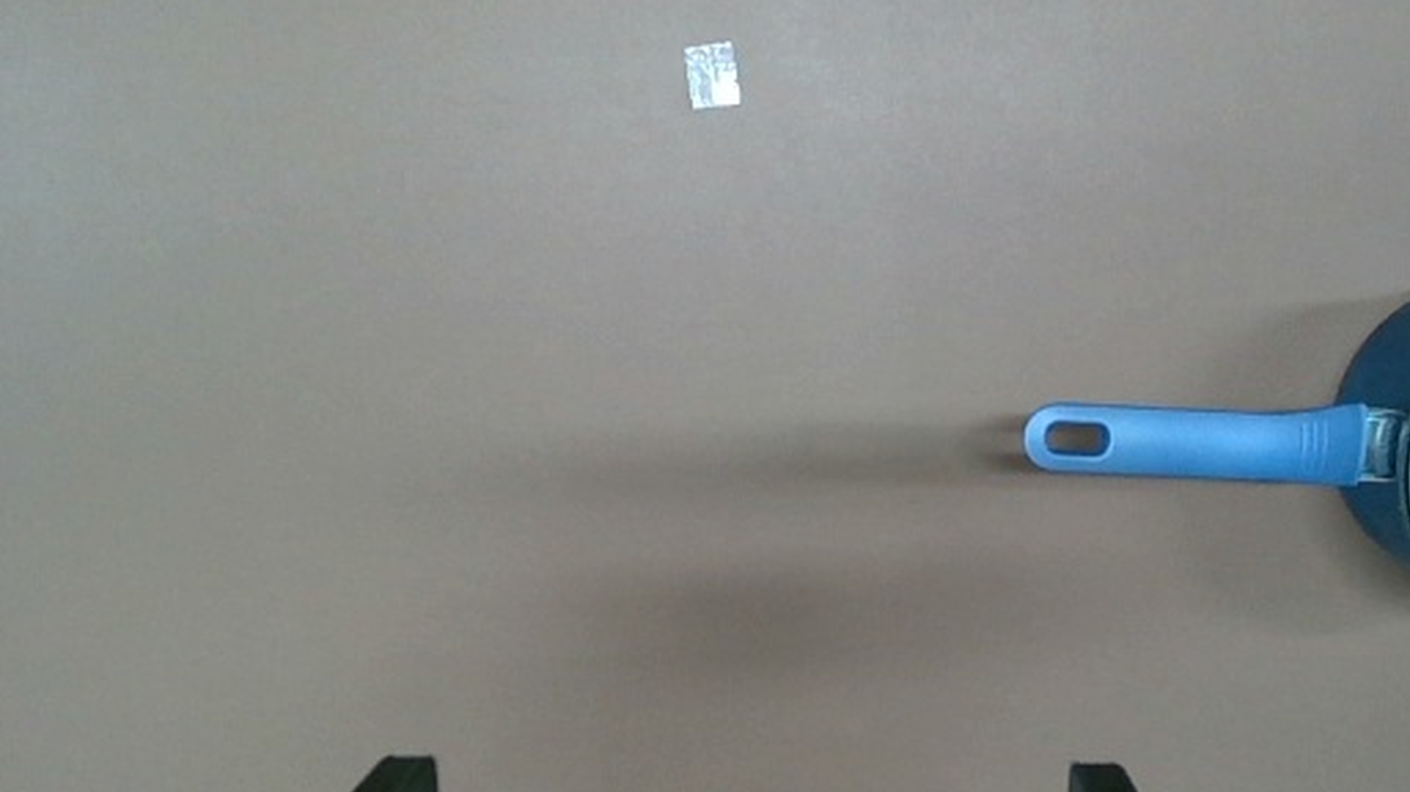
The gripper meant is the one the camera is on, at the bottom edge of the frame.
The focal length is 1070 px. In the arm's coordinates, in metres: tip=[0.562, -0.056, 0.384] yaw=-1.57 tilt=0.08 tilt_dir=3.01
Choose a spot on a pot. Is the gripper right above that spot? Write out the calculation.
Pot: at (1392, 369)
Where the gripper would land: (813, 375)
Offset right in the picture ≈ 0.277 m
Offset up in the picture ≈ 0.007 m
Picture right, in the arm's axes = (cos(yaw), sin(yaw)) = (cos(-1.57), sin(-1.57)) = (0.001, -1.000)
Picture up, in the arm's axes = (-sin(yaw), cos(yaw)) = (1.000, 0.001)
Move = offset right · picture right + offset up · picture up = 0.277 · (0.001, -1.000) + 0.007 · (1.000, 0.001) = (0.007, -0.277) m
New position = tip + move = (0.562, -0.056) + (0.007, -0.277) = (0.569, -0.333) m
Length of the move = √(0.007² + (-0.277)²) = 0.277 m
Lined up (within 0.02 m)? 0.277 ≥ 0.02, so no
